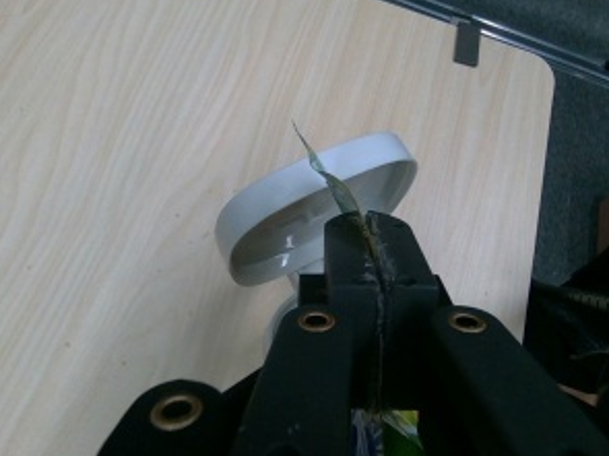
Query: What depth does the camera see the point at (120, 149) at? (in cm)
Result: 32.2 centimeters
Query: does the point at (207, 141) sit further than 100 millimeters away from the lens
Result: yes
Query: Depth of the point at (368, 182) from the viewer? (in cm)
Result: 13.8 centimeters
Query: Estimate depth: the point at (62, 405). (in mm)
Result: 268 millimeters
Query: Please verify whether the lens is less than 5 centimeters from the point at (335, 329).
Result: no
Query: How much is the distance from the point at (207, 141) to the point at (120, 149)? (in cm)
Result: 6.0 centimeters
